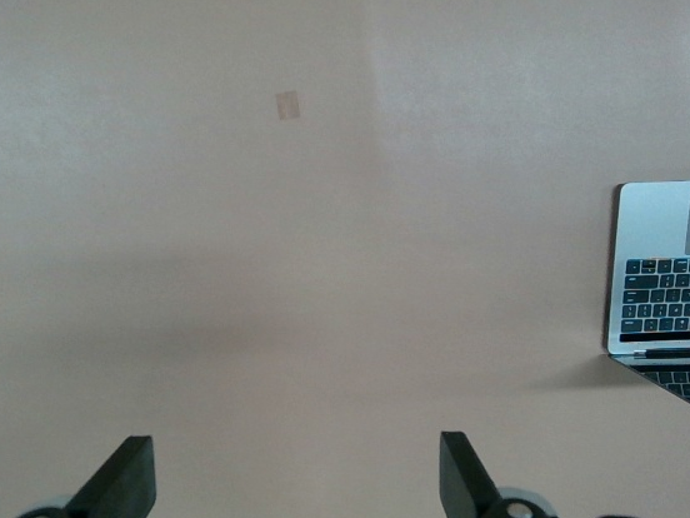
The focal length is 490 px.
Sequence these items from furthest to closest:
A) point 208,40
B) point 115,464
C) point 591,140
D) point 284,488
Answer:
point 284,488
point 591,140
point 208,40
point 115,464

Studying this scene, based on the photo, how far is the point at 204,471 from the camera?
62.3 centimetres

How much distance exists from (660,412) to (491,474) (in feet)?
0.751

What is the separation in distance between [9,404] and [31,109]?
14.48 inches

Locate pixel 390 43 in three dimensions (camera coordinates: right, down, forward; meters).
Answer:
(0.050, -0.238, 0.535)

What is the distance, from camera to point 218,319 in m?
0.586

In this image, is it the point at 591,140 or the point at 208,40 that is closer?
the point at 208,40

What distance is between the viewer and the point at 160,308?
0.581 m

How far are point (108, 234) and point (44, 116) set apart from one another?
14.9cm

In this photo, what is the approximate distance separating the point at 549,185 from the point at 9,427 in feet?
2.409

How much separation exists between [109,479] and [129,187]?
1.617ft

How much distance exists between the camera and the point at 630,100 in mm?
554

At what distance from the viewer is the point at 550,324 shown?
23.66 inches

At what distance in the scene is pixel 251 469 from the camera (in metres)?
0.624

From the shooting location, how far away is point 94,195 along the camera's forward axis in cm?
55.4

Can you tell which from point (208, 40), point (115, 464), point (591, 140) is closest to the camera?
point (115, 464)

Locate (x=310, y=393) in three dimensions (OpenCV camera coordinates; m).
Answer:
(-0.044, 0.169, 0.607)

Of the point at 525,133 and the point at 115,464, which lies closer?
the point at 115,464

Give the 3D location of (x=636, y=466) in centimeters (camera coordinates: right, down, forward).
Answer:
(38.2, 27.1, 64.0)

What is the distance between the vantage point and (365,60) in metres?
0.537

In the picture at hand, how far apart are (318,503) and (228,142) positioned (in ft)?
1.558

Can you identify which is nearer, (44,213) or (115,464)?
(115,464)

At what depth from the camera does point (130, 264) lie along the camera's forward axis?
57.0 cm
